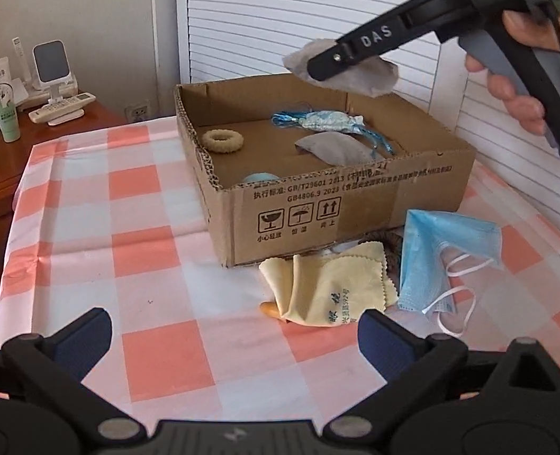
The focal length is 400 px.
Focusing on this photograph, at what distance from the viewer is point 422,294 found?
282 mm

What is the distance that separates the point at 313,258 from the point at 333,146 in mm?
147

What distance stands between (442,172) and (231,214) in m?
0.198

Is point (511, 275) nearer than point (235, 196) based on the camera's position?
No

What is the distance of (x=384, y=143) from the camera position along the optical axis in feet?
1.430

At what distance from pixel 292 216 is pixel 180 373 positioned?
0.464 feet

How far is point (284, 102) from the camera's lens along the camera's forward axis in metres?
0.514

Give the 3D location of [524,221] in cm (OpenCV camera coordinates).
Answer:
(28.0, -0.5, 38.8)

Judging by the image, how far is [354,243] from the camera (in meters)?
0.352

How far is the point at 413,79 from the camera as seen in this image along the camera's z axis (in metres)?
0.611

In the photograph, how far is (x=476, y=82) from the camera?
50.1 centimetres

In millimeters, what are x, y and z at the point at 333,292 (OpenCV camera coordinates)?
(39, 47, 286)

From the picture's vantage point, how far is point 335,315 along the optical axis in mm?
276

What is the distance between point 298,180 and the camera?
0.922ft

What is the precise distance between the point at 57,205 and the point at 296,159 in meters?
0.258

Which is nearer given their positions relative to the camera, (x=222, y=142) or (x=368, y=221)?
(x=368, y=221)

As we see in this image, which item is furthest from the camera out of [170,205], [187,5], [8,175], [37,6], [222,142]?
[187,5]
